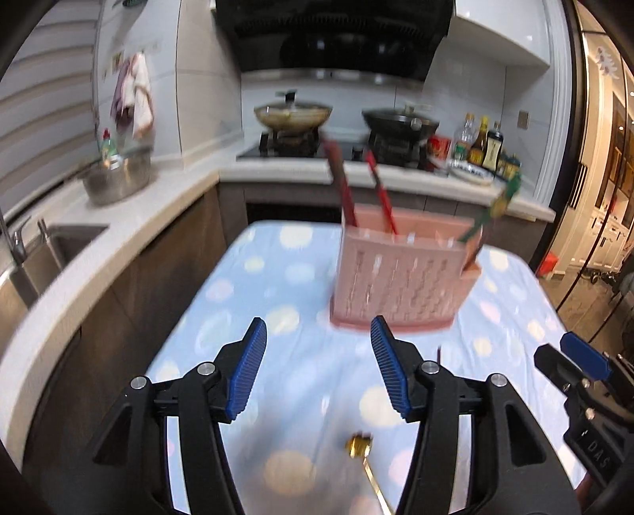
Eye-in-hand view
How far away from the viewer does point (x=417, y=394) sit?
Approx. 66 mm.
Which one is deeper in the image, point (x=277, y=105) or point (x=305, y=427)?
Point (x=277, y=105).
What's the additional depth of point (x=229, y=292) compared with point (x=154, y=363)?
Approx. 113 mm.
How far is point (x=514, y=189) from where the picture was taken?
Approx. 156 mm.
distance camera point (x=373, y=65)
Approx. 850 mm.
